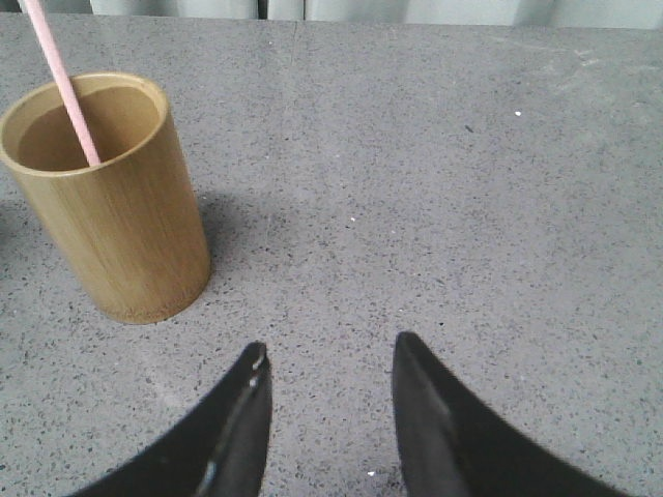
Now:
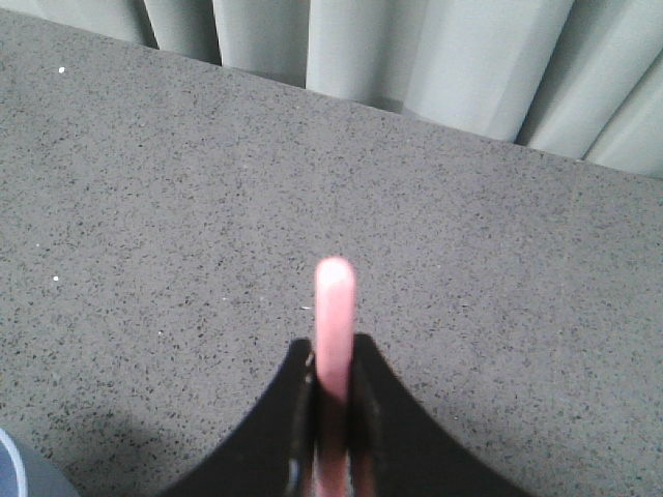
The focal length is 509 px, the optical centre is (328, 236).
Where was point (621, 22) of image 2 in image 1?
out of view
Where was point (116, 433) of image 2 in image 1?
out of view
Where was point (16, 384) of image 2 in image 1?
out of view
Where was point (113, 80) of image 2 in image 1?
out of view
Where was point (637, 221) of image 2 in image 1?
[338, 43]
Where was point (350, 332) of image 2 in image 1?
moved
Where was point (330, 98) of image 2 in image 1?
[113, 15]
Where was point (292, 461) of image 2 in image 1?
on the gripper
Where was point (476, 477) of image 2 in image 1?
on the gripper
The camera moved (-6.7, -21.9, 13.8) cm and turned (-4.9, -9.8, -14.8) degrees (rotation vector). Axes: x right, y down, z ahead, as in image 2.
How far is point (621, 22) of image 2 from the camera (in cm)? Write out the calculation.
In image 1: out of view, so can't triangulate
Depth ≈ 32.5 cm
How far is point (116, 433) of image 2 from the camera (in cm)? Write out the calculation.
In image 1: out of view, so can't triangulate
Depth ≈ 27.7 cm
